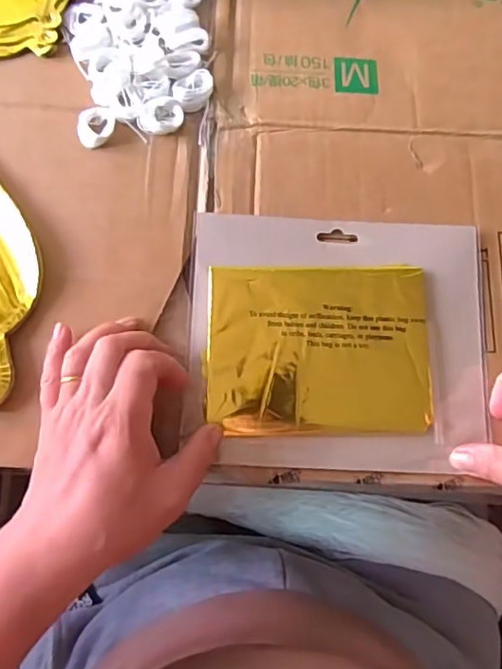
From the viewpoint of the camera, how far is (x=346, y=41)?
16.47 inches

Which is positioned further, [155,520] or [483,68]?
[483,68]

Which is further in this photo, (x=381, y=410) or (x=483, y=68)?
(x=483, y=68)

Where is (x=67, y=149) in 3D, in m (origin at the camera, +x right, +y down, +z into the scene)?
(-0.133, -0.134, 0.383)

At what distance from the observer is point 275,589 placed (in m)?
0.432

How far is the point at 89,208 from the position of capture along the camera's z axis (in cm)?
37.3

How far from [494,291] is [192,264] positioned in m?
0.210

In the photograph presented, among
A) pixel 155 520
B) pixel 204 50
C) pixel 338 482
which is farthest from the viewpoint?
pixel 204 50

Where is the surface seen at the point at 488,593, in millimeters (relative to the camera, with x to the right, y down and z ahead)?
(220, 237, 546)

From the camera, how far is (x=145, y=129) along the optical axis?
1.261ft

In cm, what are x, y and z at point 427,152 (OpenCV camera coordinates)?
(13.1, -13.6, 39.7)

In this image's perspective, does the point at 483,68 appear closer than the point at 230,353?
No

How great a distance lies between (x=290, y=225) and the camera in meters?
0.379

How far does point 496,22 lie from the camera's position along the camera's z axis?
42.8 centimetres

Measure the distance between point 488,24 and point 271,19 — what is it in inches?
7.02

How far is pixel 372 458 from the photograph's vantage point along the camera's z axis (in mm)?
362

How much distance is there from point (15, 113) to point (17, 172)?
2.05 inches

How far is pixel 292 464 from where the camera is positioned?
0.359 m

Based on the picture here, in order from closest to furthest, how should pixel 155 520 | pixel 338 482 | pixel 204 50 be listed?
pixel 155 520 → pixel 338 482 → pixel 204 50

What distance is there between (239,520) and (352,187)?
1.163ft

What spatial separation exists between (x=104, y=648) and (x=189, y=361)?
0.221 m

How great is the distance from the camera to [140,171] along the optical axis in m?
0.384

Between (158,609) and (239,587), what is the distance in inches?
2.36
